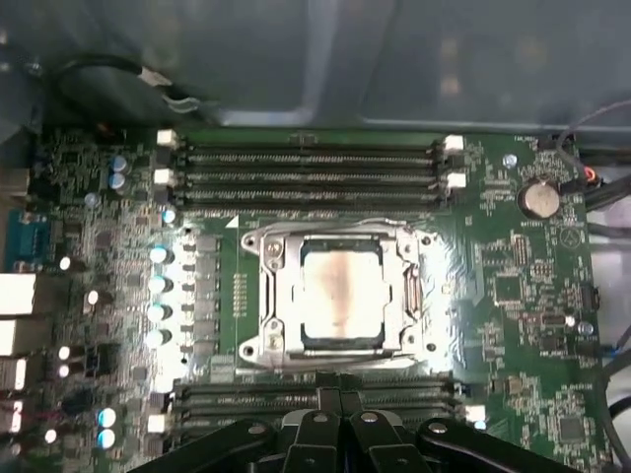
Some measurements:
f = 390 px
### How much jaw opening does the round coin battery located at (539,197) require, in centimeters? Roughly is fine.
2 cm

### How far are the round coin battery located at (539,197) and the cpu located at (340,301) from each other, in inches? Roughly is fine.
5 in

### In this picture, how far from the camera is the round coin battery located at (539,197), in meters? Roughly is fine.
0.22 m

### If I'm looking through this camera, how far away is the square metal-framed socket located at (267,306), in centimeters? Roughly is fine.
20 cm

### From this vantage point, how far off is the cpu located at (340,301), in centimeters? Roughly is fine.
20 cm

